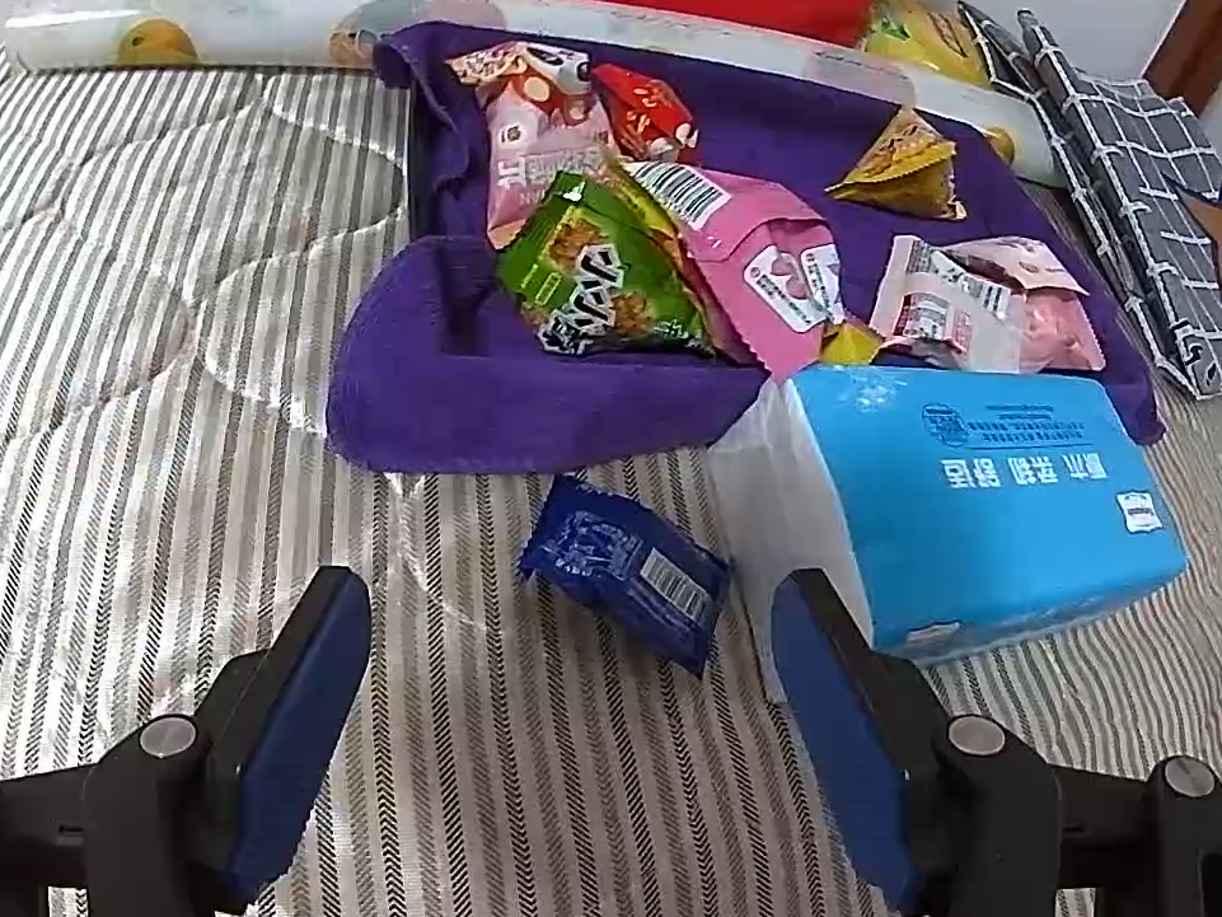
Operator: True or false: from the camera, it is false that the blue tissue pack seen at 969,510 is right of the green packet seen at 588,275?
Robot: false
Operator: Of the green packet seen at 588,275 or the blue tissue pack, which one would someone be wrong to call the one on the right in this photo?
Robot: the green packet
